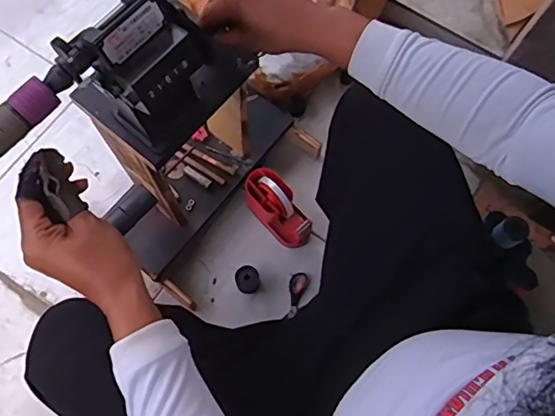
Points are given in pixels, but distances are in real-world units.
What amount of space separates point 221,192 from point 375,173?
13.97 inches

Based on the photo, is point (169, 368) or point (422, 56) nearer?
point (169, 368)

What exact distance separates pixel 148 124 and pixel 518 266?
0.653 m

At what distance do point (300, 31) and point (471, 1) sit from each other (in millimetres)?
712

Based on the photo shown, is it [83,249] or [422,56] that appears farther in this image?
[422,56]

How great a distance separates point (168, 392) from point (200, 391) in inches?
1.50

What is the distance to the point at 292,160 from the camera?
1043mm

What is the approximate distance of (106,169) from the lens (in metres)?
1.028

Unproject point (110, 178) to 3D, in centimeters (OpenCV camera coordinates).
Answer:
(-33.3, -5.8, 101.9)

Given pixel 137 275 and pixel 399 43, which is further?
pixel 399 43

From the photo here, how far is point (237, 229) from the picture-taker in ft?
3.251

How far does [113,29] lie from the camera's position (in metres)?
0.467

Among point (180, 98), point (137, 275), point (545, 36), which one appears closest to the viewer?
point (137, 275)

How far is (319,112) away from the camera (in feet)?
3.462

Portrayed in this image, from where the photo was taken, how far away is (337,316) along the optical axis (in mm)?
608

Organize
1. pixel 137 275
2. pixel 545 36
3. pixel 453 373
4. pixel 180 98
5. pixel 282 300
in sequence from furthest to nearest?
pixel 282 300, pixel 545 36, pixel 180 98, pixel 137 275, pixel 453 373

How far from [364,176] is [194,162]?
372 mm

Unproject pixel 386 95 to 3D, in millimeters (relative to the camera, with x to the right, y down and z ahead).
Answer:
(122, -126, 573)

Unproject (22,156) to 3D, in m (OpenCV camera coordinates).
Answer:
(-0.522, -0.104, 1.042)

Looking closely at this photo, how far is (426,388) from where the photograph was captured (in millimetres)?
443

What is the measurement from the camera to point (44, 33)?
44.45 inches

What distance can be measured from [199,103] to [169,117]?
1.65 inches

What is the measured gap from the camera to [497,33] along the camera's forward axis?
1.080 m
